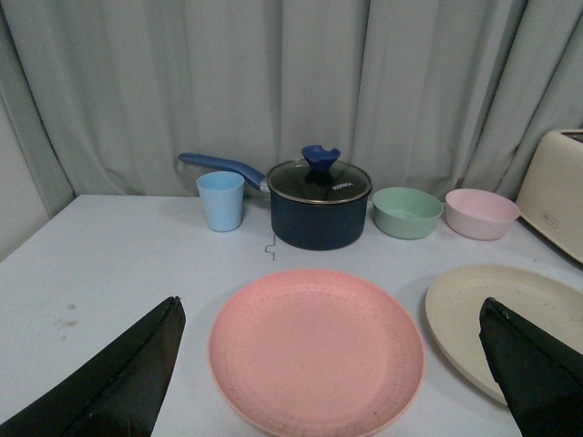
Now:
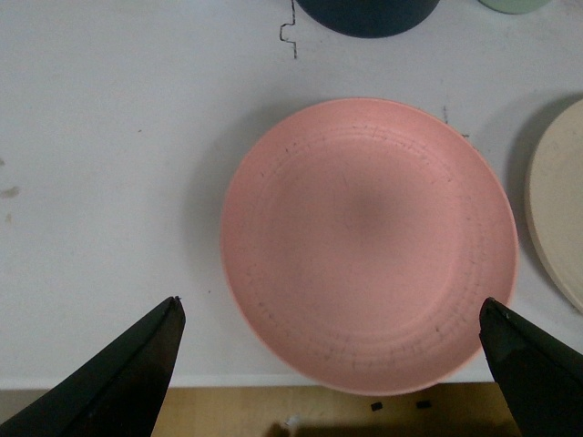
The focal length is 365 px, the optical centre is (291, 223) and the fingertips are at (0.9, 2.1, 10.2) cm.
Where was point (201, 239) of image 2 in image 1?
[194, 354]
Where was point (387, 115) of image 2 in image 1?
[330, 279]
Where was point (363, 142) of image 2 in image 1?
[314, 296]
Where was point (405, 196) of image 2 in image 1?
[345, 326]
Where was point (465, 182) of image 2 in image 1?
[387, 317]
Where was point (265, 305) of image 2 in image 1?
[235, 389]
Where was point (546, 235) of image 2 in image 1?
[454, 350]
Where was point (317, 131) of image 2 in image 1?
[283, 289]
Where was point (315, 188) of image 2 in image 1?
[280, 322]
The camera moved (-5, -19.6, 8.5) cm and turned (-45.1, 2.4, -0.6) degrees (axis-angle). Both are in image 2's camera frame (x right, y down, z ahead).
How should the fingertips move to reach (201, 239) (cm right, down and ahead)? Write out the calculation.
In image 1: (194, 354)
Lens distortion: small
Without the rotation = (194, 354) rotated by (45.1, -2.4, 0.6) degrees = (172, 48)
Parallax in y = 48 - 239 = -191 px
Pixels from centre = 48 - 223 = -175 px
Depth = (focal length × move down - pixels from centre × move ahead) / parallax = (365 × (-19.6) - (-175) × 8.5) / (-191) = (-7154 - (-1487.5)) / (-191) = -5666.5 / (-191) = 29.7 cm
Right of the camera = (x - centre x) × depth / focal length = (201 - 291) × 29.7 / 365 = -7.3 cm
Down from the camera = (y - centre y) × depth / focal length = (239 - 223) × 29.7 / 365 = 1.3 cm
Offset = (right, down, depth) - fingertips = (-7.3, 1.3, 29.7) - (0.9, 2.1, 10.2) = (-8.2, -0.8, 19.5) cm
Would the fingertips close on that exact spot? no
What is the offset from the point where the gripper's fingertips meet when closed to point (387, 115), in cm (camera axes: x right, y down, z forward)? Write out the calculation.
In image 1: (330, 279)
Lens distortion: small
Without the rotation = (330, 279) rotated by (45.1, -2.4, 0.6) degrees = (322, -45)
Parallax in y = -45 - 115 = -160 px
Pixels from centre = -45 - 223 = -268 px
Depth = (focal length × move down - pixels from centre × move ahead) / parallax = (365 × (-19.6) - (-268) × 8.5) / (-160) = (-7154 - (-2278)) / (-160) = -4876 / (-160) = 30.5 cm
Right of the camera = (x - centre x) × depth / focal length = (387 - 291) × 30.5 / 365 = 8.0 cm
Down from the camera = (y - centre y) × depth / focal length = (115 - 223) × 30.5 / 365 = -9.0 cm
Offset = (right, down, depth) - fingertips = (8.0, -9.0, 30.5) - (0.9, 2.1, 10.2) = (7.1, -11.1, 20.3) cm
Would the fingertips close on that exact spot? no
